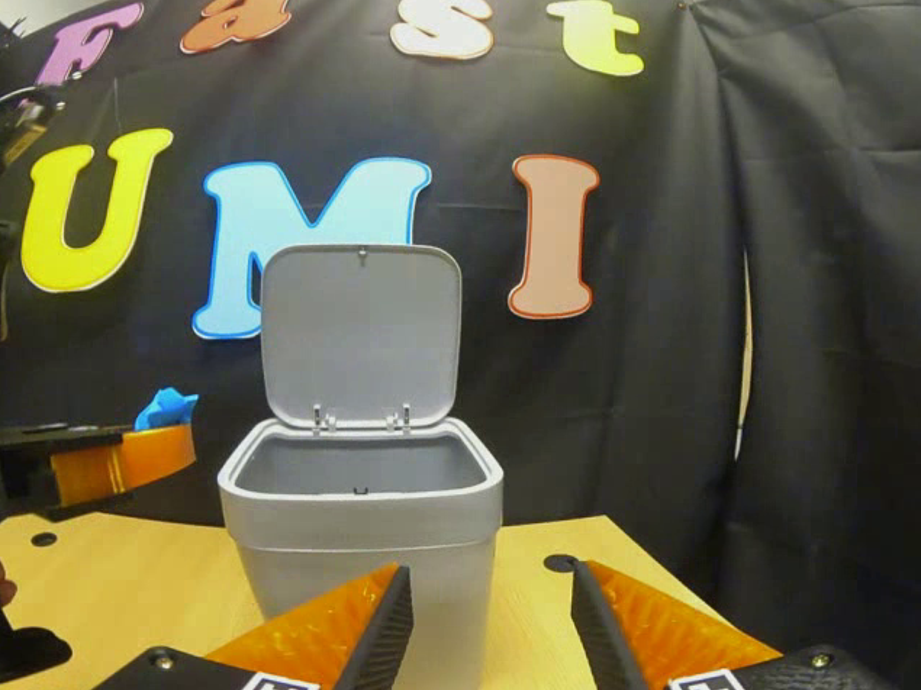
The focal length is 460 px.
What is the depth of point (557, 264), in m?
0.713
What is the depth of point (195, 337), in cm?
58.2
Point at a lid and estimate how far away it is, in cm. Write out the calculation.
Position in the image: (360, 299)
Edge pixels: (261, 336), (459, 336)
Size in pixels = 459 - 261 = 198 px
True size ~ 19.3 cm
Depth = focal length * true size / size in pixels = 460 * 19.3 / 198 = 44.8 cm
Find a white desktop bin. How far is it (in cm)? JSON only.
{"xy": [360, 480], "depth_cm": 45.3}
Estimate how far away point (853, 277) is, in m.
0.525
